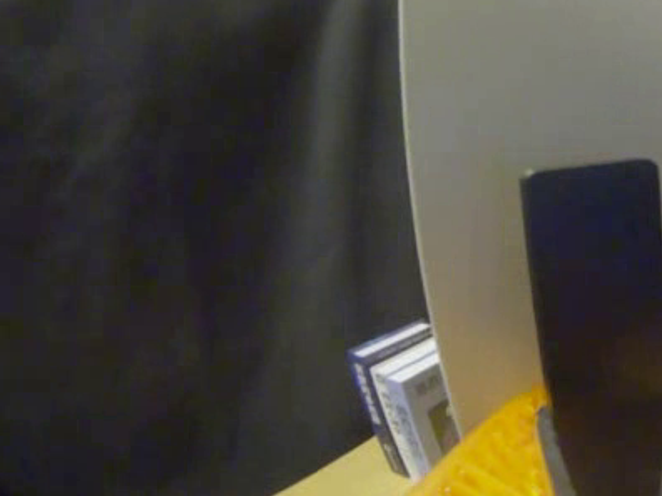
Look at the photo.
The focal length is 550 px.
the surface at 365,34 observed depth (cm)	95.7
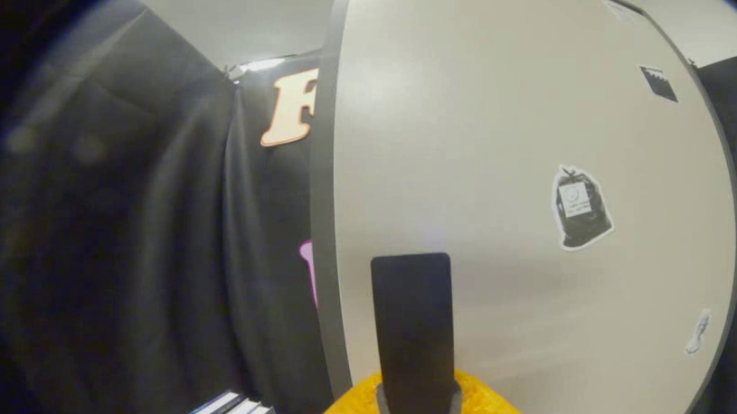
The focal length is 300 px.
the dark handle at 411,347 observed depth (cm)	10.0
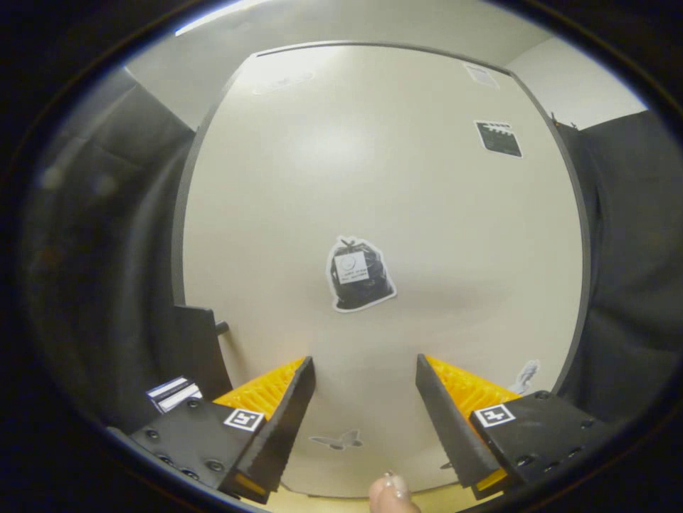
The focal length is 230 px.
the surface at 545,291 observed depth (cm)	12.8
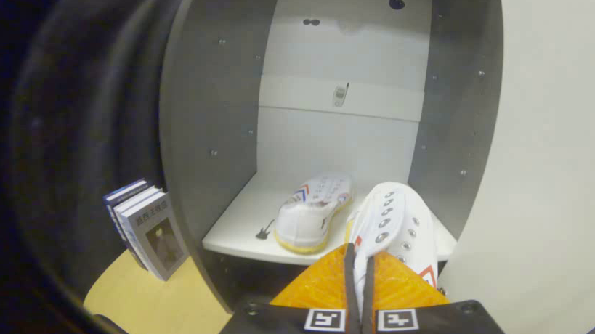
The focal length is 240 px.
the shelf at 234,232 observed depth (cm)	30.6
